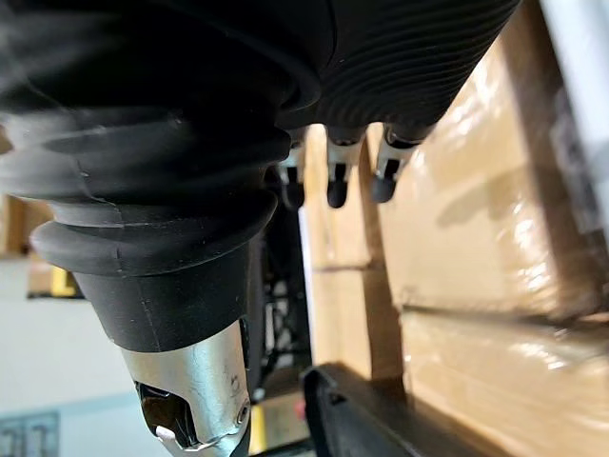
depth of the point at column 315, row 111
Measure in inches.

3.7 inches

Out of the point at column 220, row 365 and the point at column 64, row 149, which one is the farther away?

The point at column 220, row 365

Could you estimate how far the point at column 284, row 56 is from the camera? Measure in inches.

2.1 inches

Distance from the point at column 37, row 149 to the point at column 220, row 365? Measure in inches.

2.7 inches

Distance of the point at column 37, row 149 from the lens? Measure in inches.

1.9 inches

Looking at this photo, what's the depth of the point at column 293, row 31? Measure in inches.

2.0 inches

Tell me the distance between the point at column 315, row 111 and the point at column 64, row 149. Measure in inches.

2.7 inches

